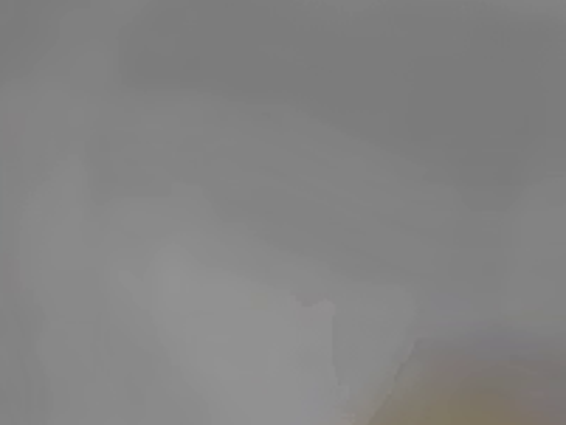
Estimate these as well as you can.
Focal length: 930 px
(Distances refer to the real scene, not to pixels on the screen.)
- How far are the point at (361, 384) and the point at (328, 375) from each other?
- The distance is about 1 centimetre.
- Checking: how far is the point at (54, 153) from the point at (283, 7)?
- 9 centimetres or so.
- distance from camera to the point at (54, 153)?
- The camera is 31 centimetres from the point at (54, 153).
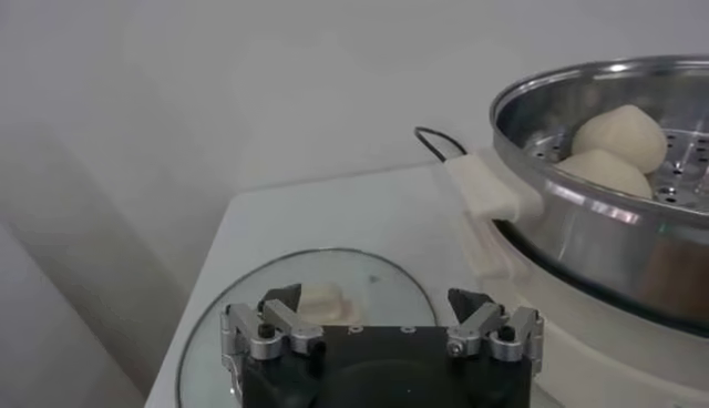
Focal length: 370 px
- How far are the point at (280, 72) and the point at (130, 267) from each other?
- The distance is about 51 centimetres.
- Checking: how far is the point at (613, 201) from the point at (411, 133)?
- 48 centimetres or so.
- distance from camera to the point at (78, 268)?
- The camera is 73 centimetres from the point at (78, 268).
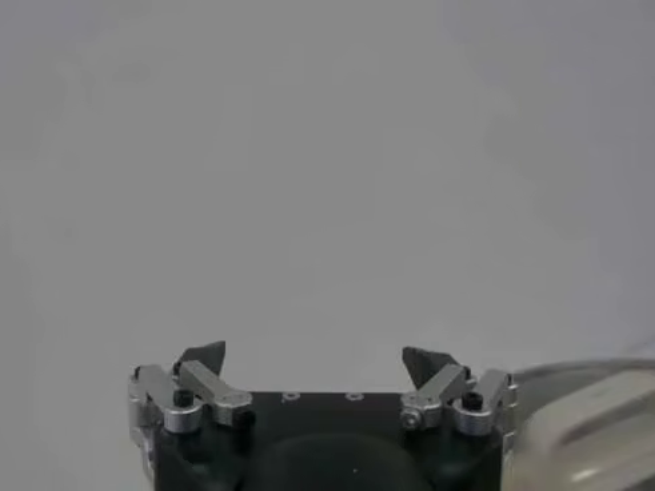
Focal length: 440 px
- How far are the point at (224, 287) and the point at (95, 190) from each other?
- The distance is about 19 centimetres.
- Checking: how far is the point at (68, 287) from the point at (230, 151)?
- 25 centimetres or so.
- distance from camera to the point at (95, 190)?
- The camera is 48 centimetres from the point at (95, 190).
